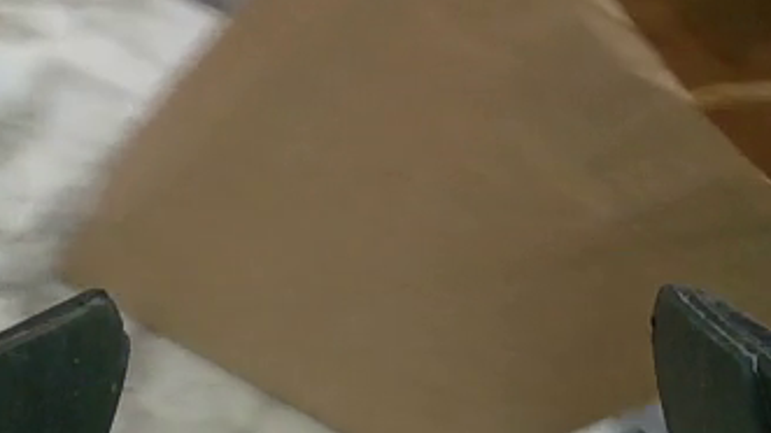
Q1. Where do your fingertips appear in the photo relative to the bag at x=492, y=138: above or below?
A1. below

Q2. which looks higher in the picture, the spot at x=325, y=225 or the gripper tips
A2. the spot at x=325, y=225

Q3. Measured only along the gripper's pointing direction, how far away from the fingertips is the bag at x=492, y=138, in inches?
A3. 5.2 inches

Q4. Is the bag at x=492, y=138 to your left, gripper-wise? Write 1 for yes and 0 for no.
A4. 0

